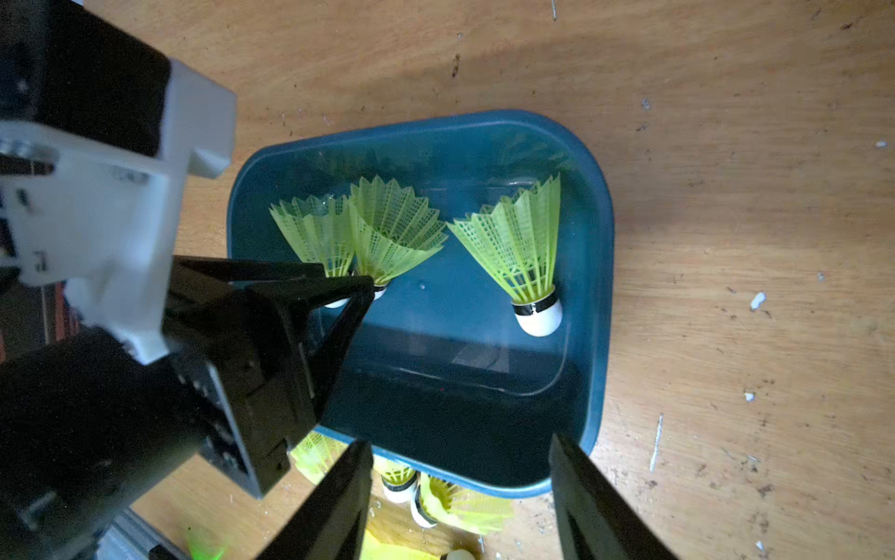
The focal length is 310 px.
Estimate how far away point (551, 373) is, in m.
0.19
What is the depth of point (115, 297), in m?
0.10
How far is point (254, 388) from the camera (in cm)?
10.8
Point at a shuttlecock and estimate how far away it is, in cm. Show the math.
Position in the image: (508, 236)
Endpoints: (501, 198), (558, 325)
Size in the image = sqrt((558 - 501)^2 + (325 - 198)^2) = 139 px
Actual size ≈ 7.5 cm
Distance = focal length * actual size / size in the image = 310 * 7.5 / 139 = 16.7 cm
